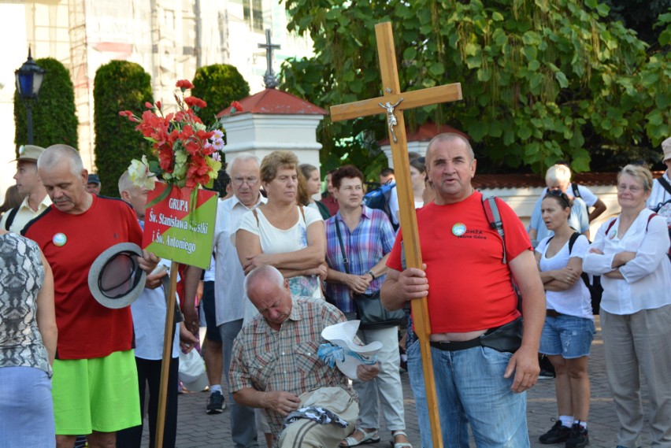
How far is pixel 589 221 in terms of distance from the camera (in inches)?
439

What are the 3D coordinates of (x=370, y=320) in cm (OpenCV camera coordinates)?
(27, 75, 702)

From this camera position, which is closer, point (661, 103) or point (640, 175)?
point (640, 175)

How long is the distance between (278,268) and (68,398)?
5.55ft

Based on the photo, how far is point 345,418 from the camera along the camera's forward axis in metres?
4.91

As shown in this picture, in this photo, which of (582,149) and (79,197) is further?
(582,149)

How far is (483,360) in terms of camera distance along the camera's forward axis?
165 inches

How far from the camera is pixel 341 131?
15477mm

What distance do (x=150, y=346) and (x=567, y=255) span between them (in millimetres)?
3227

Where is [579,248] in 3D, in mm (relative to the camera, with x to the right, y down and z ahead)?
(1868, 187, 6941)

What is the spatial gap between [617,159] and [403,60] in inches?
183

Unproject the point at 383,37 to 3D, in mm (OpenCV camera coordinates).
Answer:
(225, -883, 4285)

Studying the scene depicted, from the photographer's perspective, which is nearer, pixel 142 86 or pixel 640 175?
pixel 640 175

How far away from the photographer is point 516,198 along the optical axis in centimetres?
1438

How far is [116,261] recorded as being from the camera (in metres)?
5.26

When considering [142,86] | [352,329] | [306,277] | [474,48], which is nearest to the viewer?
[352,329]

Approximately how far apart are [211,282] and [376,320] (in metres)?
1.96

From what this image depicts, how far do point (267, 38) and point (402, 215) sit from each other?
28.3 feet

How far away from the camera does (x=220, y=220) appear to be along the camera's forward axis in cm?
716

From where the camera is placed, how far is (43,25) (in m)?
27.0

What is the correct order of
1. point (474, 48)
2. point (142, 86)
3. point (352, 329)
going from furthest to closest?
1. point (142, 86)
2. point (474, 48)
3. point (352, 329)

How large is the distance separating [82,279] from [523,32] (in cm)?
1077

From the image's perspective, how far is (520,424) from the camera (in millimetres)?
4266
